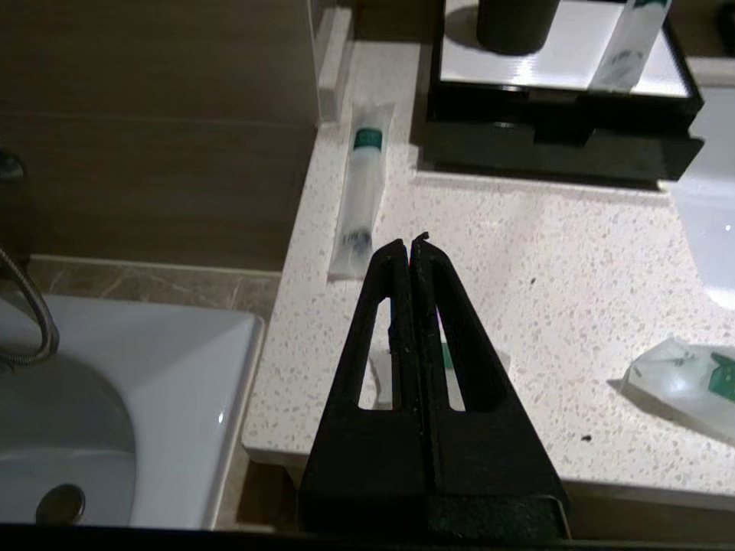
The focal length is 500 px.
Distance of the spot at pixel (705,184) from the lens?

0.610 meters

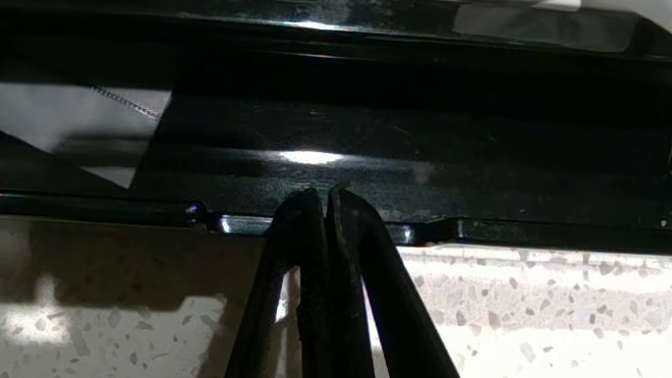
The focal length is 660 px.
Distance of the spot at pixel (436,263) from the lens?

0.176 meters

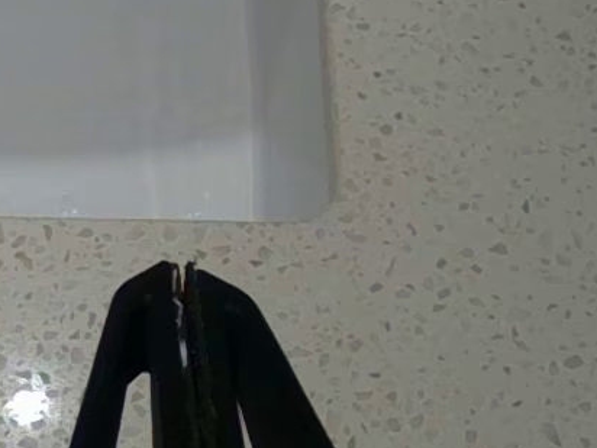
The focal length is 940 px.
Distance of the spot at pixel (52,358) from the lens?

0.219 meters

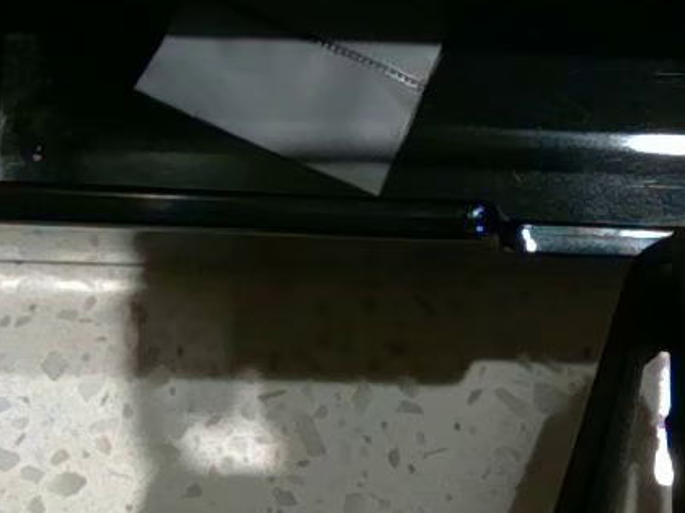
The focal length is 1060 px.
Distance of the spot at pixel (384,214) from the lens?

0.122 meters

